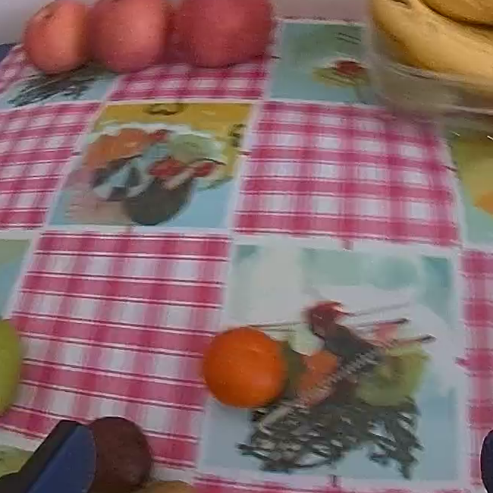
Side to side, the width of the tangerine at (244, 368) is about 35 mm.
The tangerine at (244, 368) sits 187 mm from the camera.
